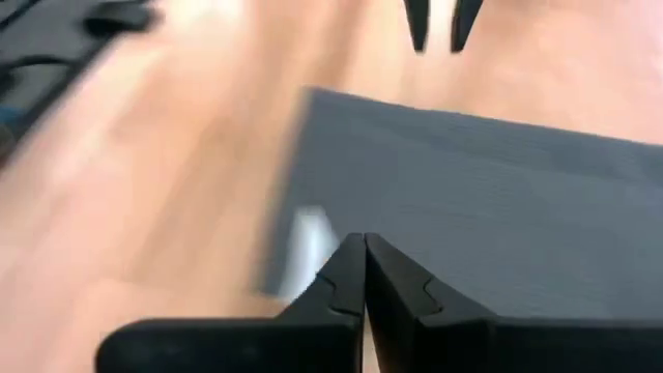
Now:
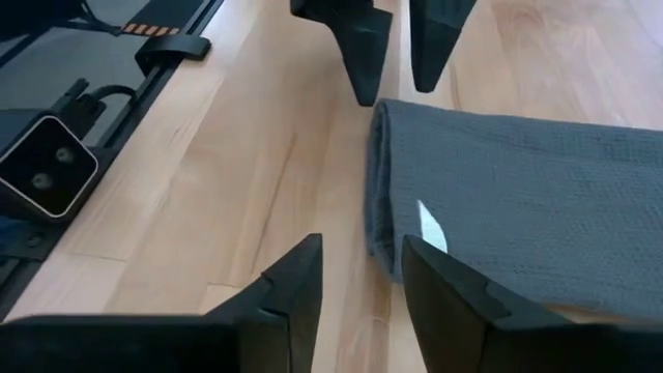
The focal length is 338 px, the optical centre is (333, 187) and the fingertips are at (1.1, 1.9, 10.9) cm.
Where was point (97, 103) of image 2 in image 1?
[9, 71]
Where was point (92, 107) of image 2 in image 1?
[2, 76]
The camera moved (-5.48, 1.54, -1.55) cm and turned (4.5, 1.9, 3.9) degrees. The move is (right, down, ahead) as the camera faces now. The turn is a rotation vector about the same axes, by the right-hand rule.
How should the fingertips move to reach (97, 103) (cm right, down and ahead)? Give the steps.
Same point in image 1: (9, 71)
Lens distortion: small
With the camera's turn undone = (9, 71) rotated by (-4.5, -1.9, -3.9) degrees = (-12, 119)
Shift in x = -12 - 97 = -109 px
Pixels from centre = -12 - 333 = -345 px
Depth = (focal length * move right - pixels from centre * move ahead) / shift = (338 * (-5.48) - (-345) * (-1.55)) / (-109) = (-1852.24 - 534.75) / (-109) = -2386.99 / (-109) = 21.9 cm
Right of the camera ≈ -15.5 cm
Down from the camera ≈ -5.5 cm
From the fingertips = (right, down, depth) - fingertips = (-15.5, -5.5, 21.9) - (1.1, 1.9, 10.9) = (-16.6, -7.4, 11.0) cm
Would closing now pinch that exact spot? no
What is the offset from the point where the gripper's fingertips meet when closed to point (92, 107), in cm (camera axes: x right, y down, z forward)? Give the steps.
Same point in image 1: (2, 76)
Lens distortion: small
With the camera's turn undone = (2, 76) rotated by (-4.5, -1.9, -3.9) degrees = (-20, 125)
Shift in x = -20 - 92 = -112 px
Pixels from centre = -20 - 333 = -353 px
Depth = (focal length * move right - pixels from centre * move ahead) / shift = (338 * (-5.48) - (-353) * (-1.55)) / (-112) = (-1852.24 - 547.15) / (-112) = -2399.39 / (-112) = 21.4 cm
Right of the camera ≈ -15.5 cm
Down from the camera ≈ -5.2 cm
From the fingertips = (right, down, depth) - fingertips = (-15.5, -5.2, 21.4) - (1.1, 1.9, 10.9) = (-16.6, -7.1, 10.5) cm
Would closing now pinch that exact spot? no
